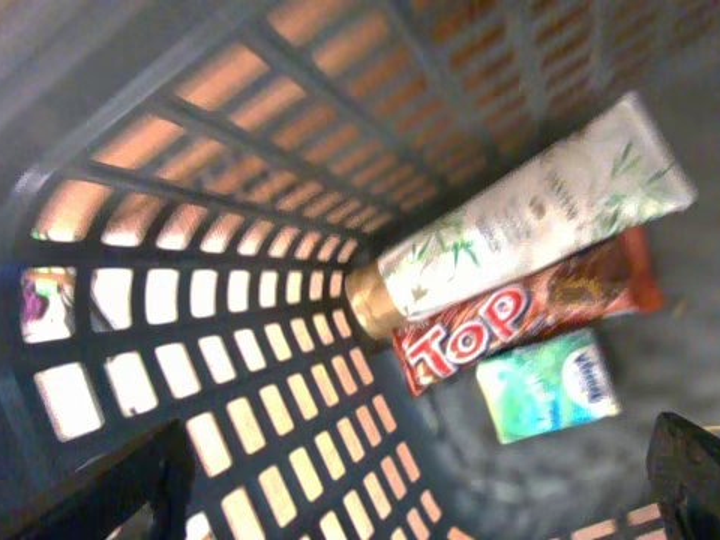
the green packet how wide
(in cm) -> 5.1
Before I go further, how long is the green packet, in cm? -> 7.3
